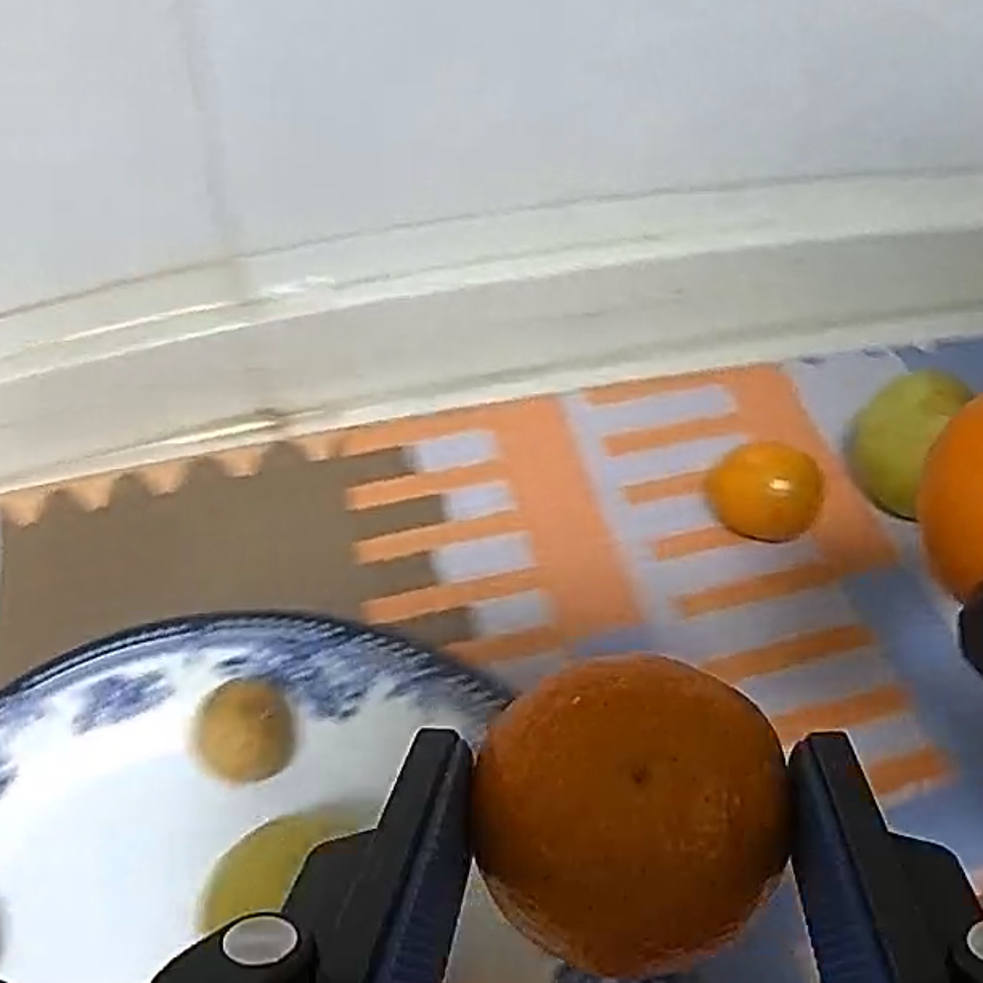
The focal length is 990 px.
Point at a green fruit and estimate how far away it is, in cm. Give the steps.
Pixel: (903, 420)
Edge pixels: (869, 497), (930, 370)
Span in pixels = √((930 − 869)² + (497 − 370)²) = 141 px
True span ≈ 4.6 cm
Distance from the camera = focal length × true span / span in pixels = 990 × 4.6 / 141 = 32.3 cm
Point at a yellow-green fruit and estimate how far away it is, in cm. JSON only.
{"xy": [261, 869], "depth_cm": 17.7}
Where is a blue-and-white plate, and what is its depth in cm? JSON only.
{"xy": [65, 803], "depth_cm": 22.5}
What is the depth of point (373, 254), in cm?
33.9
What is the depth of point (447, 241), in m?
0.34
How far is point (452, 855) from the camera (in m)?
0.10
